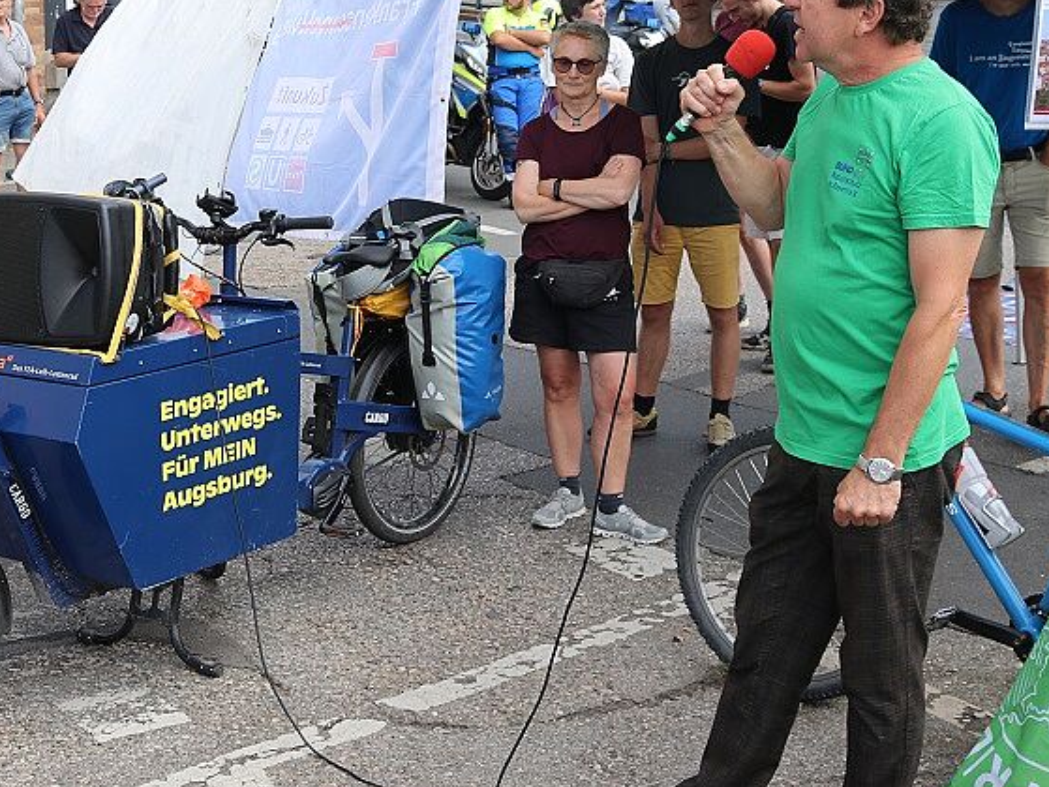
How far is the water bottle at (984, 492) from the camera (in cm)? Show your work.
Opposite edges: (963, 449), (1018, 538)
True size ≈ 26.9 cm
Size in the image = sqrt((1018 - 963)^2 + (538 - 449)^2) = 105 px
Focal length ≈ 1830 px
Distance from the camera = focal length * true size / size in the image = 1830 * 26.9 / 105 = 468.8 cm
